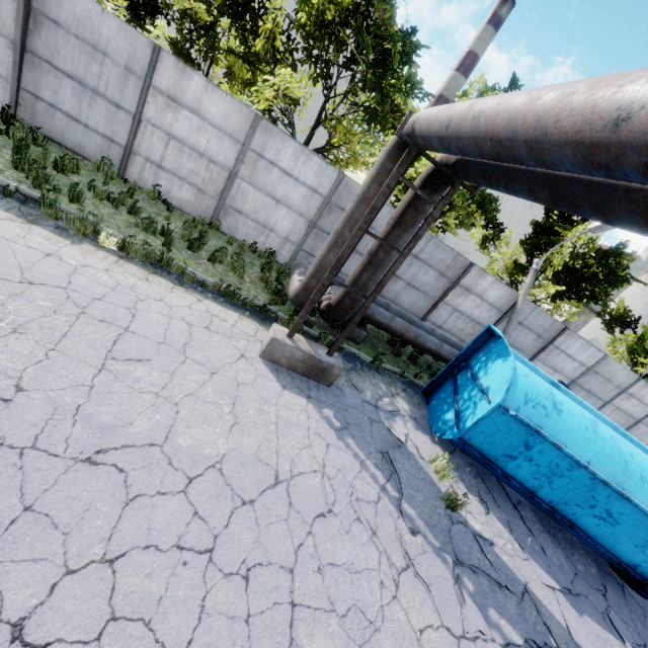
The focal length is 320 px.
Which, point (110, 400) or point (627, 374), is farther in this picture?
point (627, 374)

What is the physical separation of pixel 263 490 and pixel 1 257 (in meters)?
5.52

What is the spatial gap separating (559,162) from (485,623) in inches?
241

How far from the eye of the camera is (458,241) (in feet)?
262

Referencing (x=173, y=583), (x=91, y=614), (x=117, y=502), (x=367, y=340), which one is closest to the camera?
(x=91, y=614)

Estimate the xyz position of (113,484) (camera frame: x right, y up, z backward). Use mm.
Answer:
(-2332, -1781, -3596)

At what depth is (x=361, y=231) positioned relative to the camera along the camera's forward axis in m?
5.84

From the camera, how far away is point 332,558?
4.30 metres

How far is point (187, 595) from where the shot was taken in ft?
10.5

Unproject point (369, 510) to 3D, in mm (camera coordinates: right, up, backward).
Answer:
(730, -3027, -5250)

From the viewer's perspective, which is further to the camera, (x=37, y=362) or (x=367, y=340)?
(x=367, y=340)

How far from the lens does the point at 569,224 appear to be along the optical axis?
669 inches

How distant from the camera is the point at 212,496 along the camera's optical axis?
13.4 ft

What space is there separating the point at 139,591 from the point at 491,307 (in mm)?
13626

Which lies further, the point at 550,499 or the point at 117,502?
the point at 550,499

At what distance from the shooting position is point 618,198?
2.53 meters

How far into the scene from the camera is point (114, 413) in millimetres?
4219

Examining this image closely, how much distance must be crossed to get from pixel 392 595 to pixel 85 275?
7.10 metres

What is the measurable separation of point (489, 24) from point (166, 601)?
7989 centimetres

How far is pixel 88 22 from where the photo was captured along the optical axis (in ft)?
26.9

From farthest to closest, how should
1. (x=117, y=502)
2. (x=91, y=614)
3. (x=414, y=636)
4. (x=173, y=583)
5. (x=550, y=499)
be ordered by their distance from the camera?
1. (x=550, y=499)
2. (x=414, y=636)
3. (x=117, y=502)
4. (x=173, y=583)
5. (x=91, y=614)

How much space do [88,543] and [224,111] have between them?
10283 millimetres

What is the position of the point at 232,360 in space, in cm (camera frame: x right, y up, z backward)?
(-177, -72, -627)
